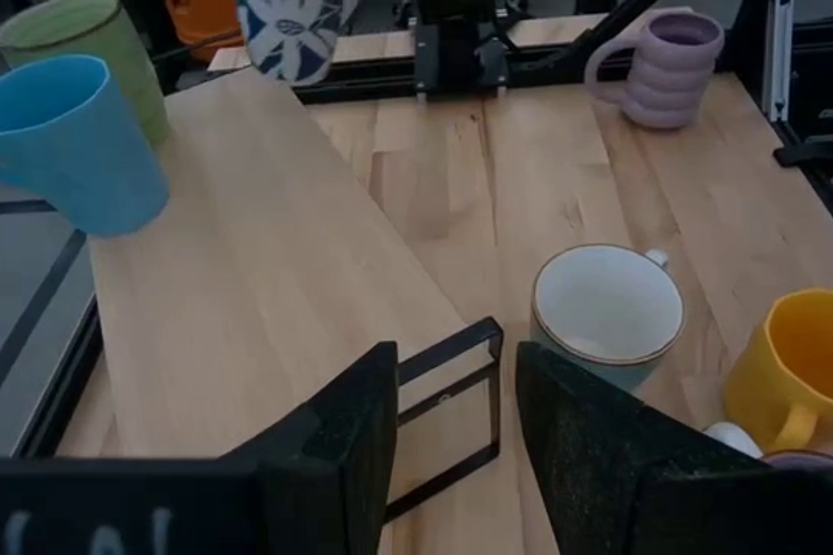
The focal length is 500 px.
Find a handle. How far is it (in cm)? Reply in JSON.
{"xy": [620, 43], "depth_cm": 55.1}
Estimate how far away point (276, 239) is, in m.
0.33
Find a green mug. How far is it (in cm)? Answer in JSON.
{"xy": [65, 25], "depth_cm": 35.9}
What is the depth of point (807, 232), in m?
0.48
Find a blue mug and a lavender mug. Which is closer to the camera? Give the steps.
Blue mug: pixel (51, 124), depth: about 28.3 cm
Lavender mug: pixel (679, 43), depth: about 55.4 cm
Comparison: 28.3 < 55.4
Closer: blue mug
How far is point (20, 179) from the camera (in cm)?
31.4
